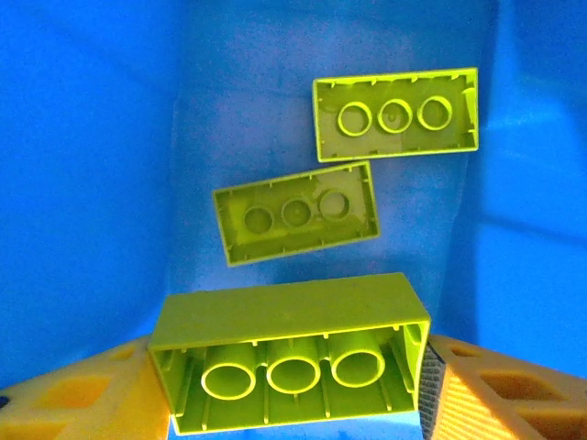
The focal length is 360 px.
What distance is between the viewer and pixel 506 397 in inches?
2.83

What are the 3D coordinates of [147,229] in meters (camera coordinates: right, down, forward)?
(-0.054, 0.003, 0.136)

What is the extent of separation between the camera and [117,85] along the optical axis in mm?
106

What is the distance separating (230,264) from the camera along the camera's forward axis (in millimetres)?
144

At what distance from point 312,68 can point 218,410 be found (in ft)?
0.422

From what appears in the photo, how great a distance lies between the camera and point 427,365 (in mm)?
79

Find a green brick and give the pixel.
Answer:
(289, 362)

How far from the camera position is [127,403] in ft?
0.207

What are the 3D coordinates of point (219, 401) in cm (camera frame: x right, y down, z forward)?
(-1.8, 4.7, 9.3)

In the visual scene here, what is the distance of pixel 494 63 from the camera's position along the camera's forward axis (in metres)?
0.141

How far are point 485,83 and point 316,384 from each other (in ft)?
0.436

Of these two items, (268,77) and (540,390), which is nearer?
(540,390)

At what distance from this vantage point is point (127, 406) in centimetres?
6.3

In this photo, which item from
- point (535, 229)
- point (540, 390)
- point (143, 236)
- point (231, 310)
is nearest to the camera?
point (540, 390)

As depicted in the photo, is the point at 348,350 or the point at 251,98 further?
the point at 251,98

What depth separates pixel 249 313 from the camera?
0.279ft

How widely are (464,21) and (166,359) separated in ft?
0.536
